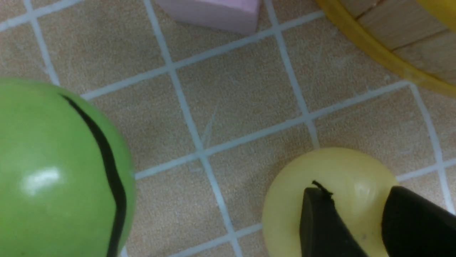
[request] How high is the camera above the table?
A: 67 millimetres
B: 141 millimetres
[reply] B
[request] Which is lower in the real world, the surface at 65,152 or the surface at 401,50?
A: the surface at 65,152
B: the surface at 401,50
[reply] B
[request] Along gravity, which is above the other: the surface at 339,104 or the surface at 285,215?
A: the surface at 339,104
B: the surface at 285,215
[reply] B
